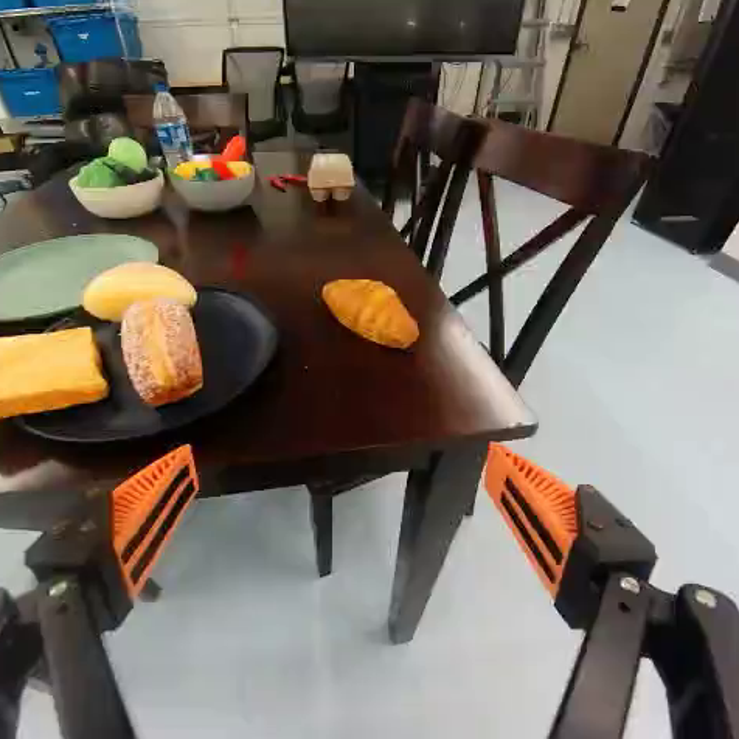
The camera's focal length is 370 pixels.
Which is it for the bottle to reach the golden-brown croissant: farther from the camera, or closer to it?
closer
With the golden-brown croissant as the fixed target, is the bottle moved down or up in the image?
down
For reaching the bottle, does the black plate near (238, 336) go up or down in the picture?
up
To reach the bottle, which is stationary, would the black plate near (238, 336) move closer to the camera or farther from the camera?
farther
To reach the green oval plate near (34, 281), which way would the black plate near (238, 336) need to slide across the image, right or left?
left
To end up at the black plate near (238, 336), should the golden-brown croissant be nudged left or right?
left
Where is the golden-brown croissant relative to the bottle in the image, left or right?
right
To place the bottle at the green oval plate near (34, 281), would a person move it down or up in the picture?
down
